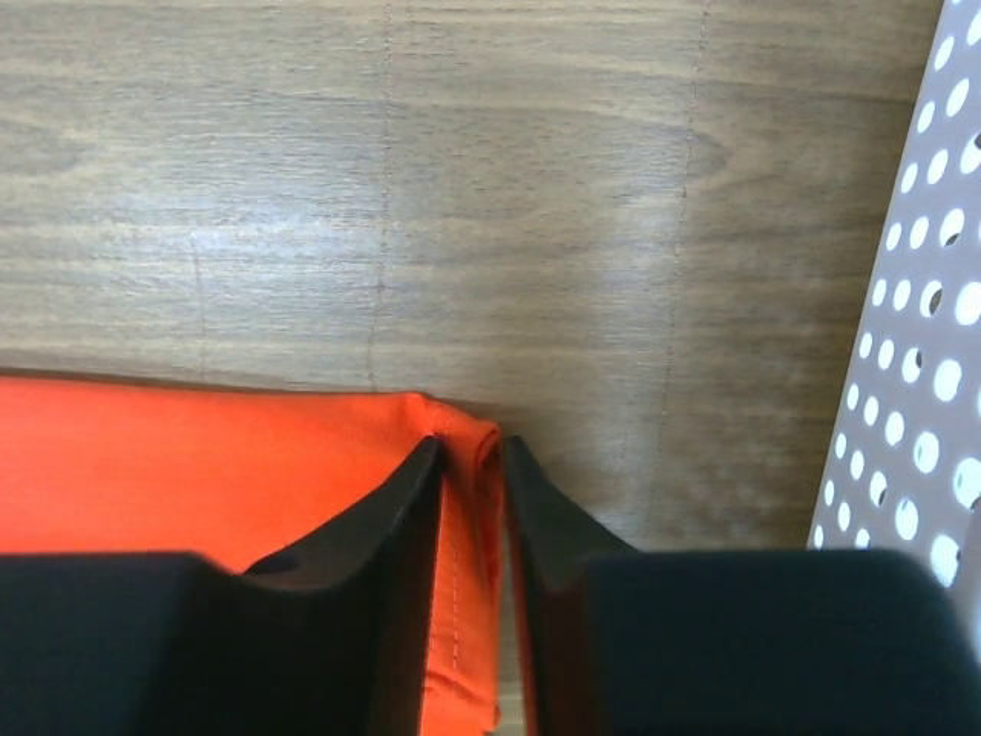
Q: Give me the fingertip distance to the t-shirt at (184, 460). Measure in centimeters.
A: 7.8 cm
